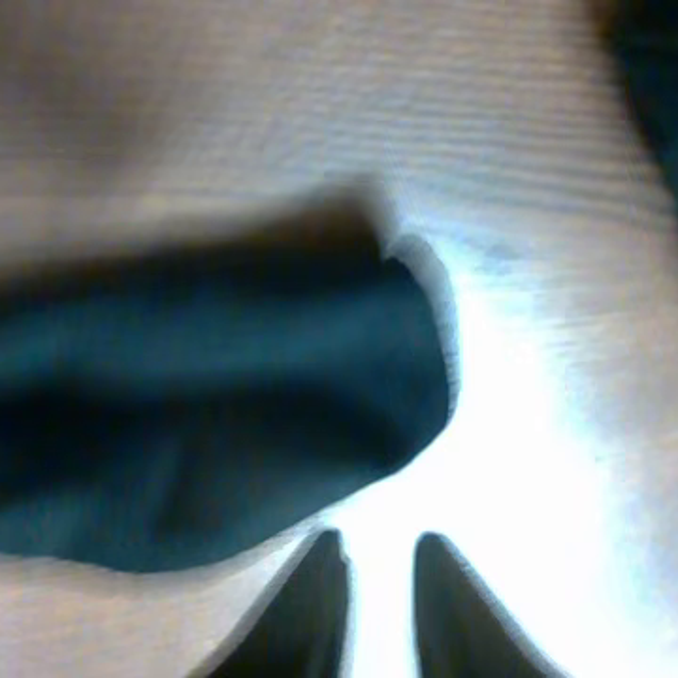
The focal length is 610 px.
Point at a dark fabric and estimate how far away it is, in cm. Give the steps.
Pixel: (113, 422)
Edge pixels: (85, 281), (127, 568)
Size in the image = √((127 − 85)² + (568 − 281)²) = 290 px
True size ≈ 6.6 cm
Depth = focal length × true size ÷ size in the image = 610 × 6.6 ÷ 290 = 13.9 cm
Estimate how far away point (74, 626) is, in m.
0.169
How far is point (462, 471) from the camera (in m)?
0.190
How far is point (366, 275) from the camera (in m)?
0.140
